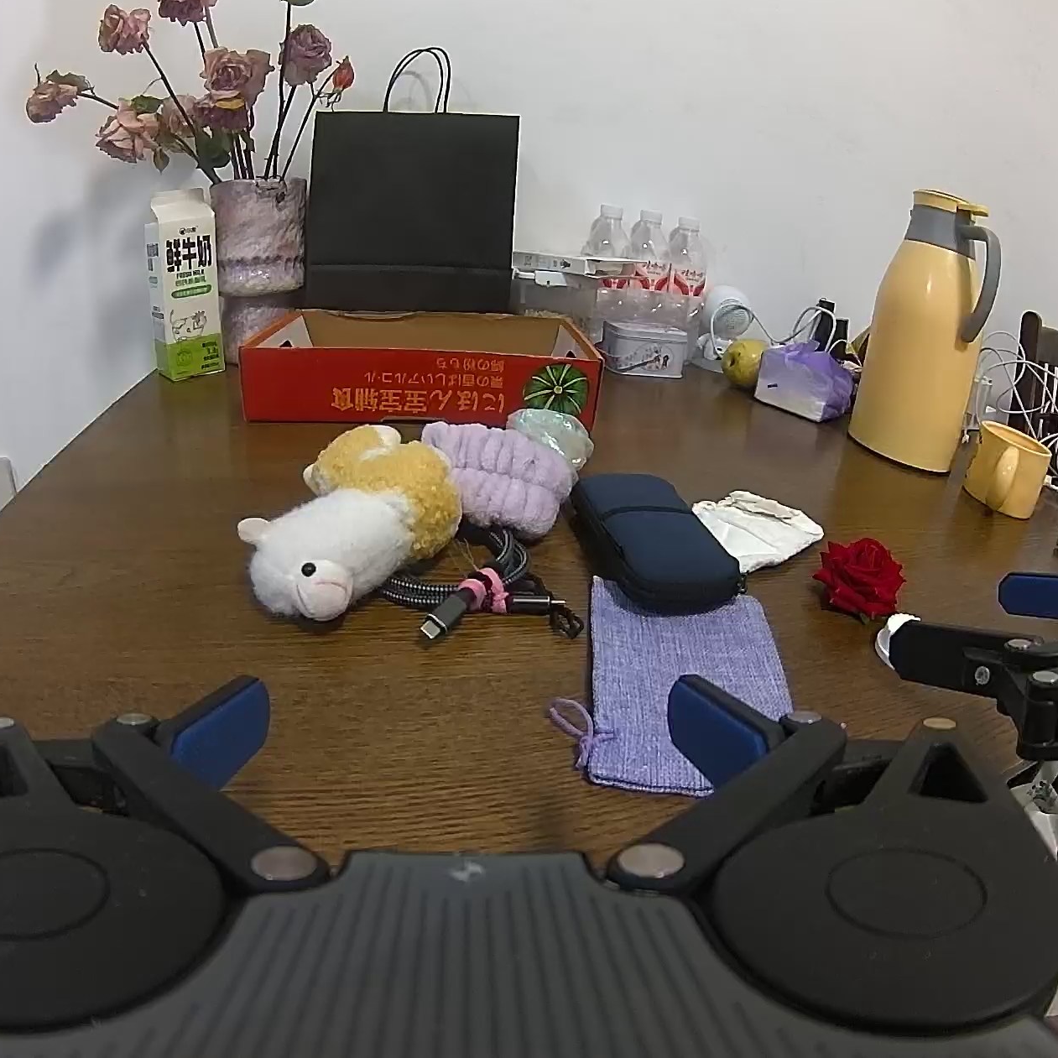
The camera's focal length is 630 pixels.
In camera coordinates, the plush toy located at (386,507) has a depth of 0.30 m.
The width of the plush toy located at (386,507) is 0.12 m.
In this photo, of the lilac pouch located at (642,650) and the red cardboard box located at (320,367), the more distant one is the red cardboard box.
